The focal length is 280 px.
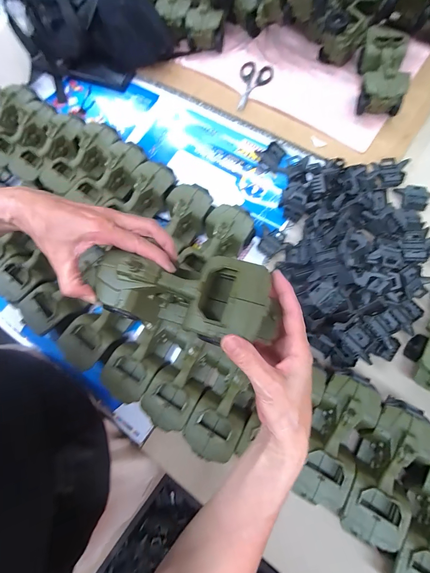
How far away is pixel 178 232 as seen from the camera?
0.543 meters

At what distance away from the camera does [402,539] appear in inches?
14.12

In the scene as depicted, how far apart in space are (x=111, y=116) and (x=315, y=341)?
2.286ft

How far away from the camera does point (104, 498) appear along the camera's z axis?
1.159ft

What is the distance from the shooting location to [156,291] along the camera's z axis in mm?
284

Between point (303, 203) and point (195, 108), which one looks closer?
point (303, 203)

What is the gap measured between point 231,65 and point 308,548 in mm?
1043

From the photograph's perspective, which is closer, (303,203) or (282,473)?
(282,473)

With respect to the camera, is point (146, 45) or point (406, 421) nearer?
point (406, 421)

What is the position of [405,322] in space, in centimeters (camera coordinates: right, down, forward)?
(32.4, 6.2, 48.4)

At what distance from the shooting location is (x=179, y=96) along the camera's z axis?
66.5 centimetres

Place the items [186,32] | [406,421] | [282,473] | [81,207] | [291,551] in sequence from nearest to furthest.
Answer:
[282,473], [81,207], [406,421], [291,551], [186,32]

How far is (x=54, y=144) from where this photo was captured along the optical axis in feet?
1.939

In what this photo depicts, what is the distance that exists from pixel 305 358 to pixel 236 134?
543 millimetres

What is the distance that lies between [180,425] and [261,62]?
76.8 cm

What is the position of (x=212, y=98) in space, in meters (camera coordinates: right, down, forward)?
(-0.005, -0.434, 0.654)

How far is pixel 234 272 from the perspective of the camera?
0.273 meters

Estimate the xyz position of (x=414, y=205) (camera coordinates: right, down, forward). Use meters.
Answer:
(0.367, -0.150, 0.524)

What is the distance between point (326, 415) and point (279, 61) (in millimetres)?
743

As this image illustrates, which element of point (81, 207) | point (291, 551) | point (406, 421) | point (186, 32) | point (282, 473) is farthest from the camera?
point (186, 32)

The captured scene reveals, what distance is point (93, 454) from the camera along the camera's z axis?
0.338 meters

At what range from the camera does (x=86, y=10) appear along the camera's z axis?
0.637 metres

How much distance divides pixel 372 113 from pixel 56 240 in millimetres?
639
